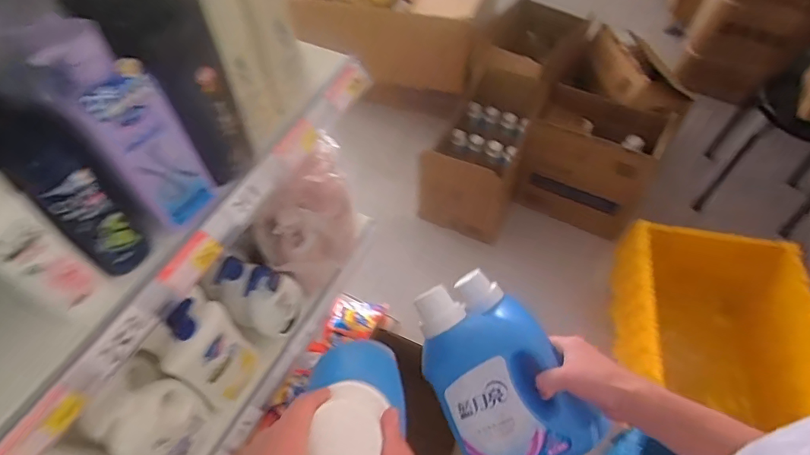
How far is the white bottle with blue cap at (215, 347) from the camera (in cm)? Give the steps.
Endpoints: (166, 320), (252, 381)
Actual size ≈ 16.9 cm
Apparent size = √((252 − 166)² + (381 − 320)²) = 105 px
Focal length ≈ 470 px
Depth = focal length × actual size / apparent size = 470 × 16.9 / 105 = 75.6 cm
